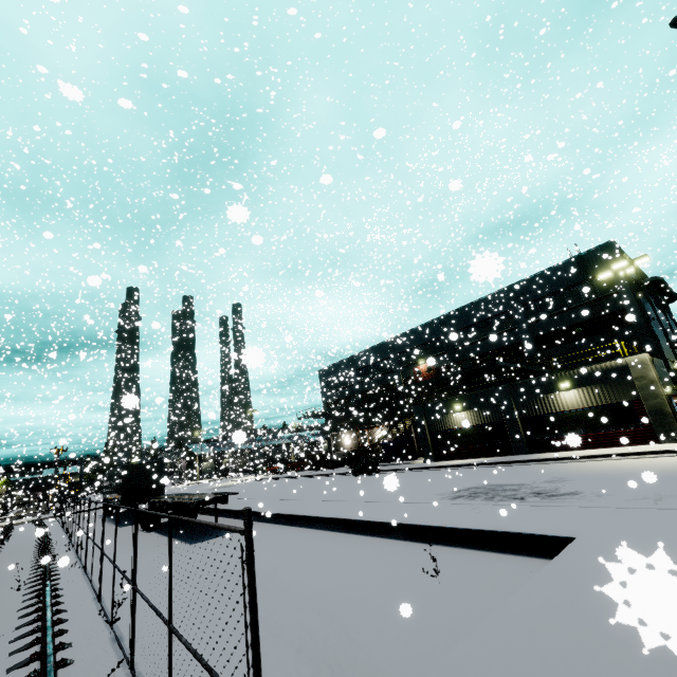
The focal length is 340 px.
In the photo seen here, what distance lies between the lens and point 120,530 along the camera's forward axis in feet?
69.5

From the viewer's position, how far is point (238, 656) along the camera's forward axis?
4.77 m

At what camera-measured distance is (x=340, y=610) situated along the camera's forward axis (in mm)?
6297

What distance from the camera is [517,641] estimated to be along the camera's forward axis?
12.7 ft

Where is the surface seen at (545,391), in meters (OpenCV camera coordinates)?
(14.17, 3.66, 23.19)

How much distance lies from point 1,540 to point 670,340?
2080 inches

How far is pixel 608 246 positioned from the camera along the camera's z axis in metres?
27.5

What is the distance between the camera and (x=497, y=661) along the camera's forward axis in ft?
11.8

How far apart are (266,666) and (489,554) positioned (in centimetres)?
570

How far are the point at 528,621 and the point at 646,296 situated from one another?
1520 inches

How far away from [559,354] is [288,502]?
26.0 meters

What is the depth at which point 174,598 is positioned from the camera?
7395 millimetres

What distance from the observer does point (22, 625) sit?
6797mm

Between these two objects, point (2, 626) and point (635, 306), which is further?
point (635, 306)

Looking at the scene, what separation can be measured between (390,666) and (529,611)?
198 centimetres

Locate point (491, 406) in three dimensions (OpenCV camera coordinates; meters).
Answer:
(11.72, 5.23, 25.95)

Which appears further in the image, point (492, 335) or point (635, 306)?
point (635, 306)

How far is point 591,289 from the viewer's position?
2841cm

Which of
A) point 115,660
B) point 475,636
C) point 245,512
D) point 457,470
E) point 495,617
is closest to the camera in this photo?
point 245,512

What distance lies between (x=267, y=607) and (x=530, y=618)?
477 centimetres

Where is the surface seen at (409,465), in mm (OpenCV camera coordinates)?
(6078, 10850, 28812)

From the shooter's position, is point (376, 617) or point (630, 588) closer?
point (630, 588)

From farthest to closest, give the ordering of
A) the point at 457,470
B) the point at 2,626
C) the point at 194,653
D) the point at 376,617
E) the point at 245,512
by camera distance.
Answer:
1. the point at 457,470
2. the point at 2,626
3. the point at 376,617
4. the point at 194,653
5. the point at 245,512
